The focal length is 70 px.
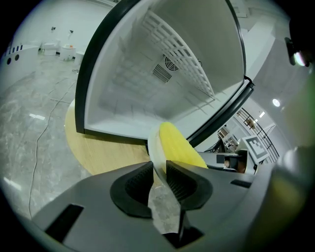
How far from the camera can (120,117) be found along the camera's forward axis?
0.212m

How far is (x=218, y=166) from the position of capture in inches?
4.15

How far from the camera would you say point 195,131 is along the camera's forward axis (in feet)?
1.066

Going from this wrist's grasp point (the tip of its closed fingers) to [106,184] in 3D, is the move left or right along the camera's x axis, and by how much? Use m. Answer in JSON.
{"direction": "left", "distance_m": 0.046}

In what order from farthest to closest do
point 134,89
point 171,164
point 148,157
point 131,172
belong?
point 134,89
point 148,157
point 171,164
point 131,172

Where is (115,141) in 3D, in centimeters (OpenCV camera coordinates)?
(-12.9, 4.8, 20.8)

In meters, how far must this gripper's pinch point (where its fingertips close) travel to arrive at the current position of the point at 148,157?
0.152

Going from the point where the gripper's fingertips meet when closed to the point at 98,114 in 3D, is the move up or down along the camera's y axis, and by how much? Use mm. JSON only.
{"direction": "up", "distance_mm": 82}

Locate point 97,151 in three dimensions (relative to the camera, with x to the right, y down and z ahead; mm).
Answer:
(-153, 66, 153)

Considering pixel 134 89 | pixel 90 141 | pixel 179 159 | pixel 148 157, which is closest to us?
pixel 179 159

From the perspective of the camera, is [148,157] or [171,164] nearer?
[171,164]

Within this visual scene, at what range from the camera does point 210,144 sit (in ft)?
1.019

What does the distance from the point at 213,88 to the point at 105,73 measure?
15.62 inches

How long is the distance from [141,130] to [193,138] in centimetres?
25.4

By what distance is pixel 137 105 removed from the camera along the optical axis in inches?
12.98

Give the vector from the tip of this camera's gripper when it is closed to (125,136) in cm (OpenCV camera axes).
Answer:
(-9.4, -2.7, 7.6)

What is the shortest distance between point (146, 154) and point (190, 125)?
0.794 ft

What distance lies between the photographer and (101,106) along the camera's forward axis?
0.580 feet

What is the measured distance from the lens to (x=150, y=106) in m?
0.393

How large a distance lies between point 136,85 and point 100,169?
32.1 cm

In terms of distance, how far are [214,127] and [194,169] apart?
0.305 metres

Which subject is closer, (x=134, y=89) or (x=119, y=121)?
(x=119, y=121)

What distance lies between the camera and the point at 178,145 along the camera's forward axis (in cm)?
12.0

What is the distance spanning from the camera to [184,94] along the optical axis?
1.288 feet

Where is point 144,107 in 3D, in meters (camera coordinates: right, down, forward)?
(-0.067, -0.093, 0.362)

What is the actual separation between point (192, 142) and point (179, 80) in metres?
0.318
